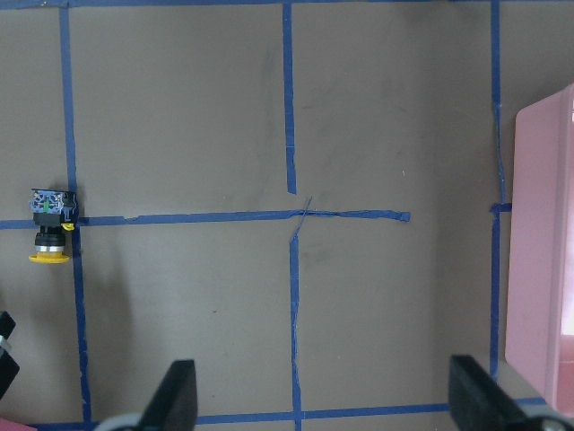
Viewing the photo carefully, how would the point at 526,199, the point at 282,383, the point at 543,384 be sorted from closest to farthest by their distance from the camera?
1. the point at 543,384
2. the point at 526,199
3. the point at 282,383

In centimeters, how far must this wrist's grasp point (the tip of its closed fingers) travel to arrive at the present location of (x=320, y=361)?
34.2

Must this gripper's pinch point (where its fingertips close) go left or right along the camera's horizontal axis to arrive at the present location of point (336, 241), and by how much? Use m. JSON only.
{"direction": "right", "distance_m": 0.043}

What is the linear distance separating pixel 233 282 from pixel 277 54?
10.17 inches

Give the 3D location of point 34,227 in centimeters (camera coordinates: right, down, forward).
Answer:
(-28.2, 1.2, 46.2)

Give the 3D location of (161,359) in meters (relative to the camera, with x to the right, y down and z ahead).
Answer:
(-0.145, 0.163, 0.477)

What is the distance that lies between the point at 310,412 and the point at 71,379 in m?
0.278

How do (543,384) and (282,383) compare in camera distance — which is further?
(282,383)

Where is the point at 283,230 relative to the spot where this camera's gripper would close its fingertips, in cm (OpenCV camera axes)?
(-1.7, -4.3, 31.1)

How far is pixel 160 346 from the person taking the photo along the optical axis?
0.475m

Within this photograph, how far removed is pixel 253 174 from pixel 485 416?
0.376 meters

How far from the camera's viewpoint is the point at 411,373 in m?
0.488

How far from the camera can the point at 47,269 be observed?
0.465 meters

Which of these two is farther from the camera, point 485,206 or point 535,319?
point 485,206

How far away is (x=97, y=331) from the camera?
1.548 feet

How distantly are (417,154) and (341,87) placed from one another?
114 mm

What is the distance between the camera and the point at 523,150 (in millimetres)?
455

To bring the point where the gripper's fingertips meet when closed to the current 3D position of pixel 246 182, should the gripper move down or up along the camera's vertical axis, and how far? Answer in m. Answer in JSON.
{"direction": "up", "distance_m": 0.096}

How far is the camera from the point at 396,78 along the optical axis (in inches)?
18.28

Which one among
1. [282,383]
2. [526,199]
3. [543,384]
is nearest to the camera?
[543,384]

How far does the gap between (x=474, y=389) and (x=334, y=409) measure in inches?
15.85

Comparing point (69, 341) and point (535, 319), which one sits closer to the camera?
point (535, 319)

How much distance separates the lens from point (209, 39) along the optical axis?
17.87 inches

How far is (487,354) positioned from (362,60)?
0.369 m

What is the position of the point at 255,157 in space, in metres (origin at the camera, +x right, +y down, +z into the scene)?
(-0.037, -0.066, 0.465)

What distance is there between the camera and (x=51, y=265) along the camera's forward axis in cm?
46.5

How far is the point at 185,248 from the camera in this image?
469 mm
